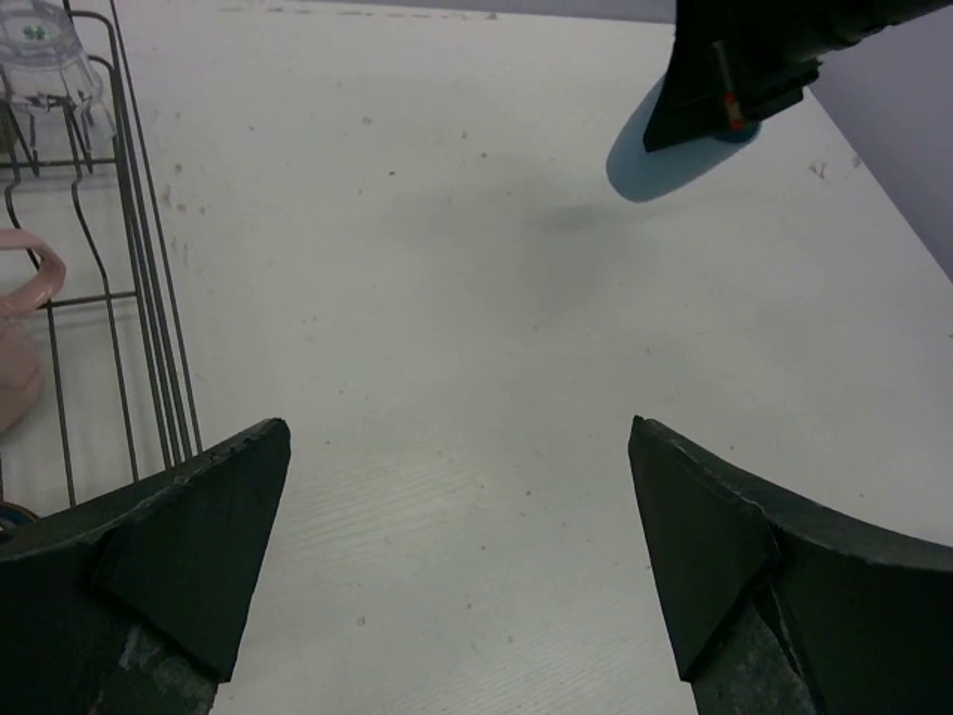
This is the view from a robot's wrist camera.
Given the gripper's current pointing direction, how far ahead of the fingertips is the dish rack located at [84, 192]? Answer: 27.4 cm.
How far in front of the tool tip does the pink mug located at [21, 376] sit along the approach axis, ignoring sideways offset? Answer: Roughly 11.6 cm.
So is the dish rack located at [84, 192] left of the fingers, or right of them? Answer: That's left.
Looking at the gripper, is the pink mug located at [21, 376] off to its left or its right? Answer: It's left for the pink mug located at [21, 376].
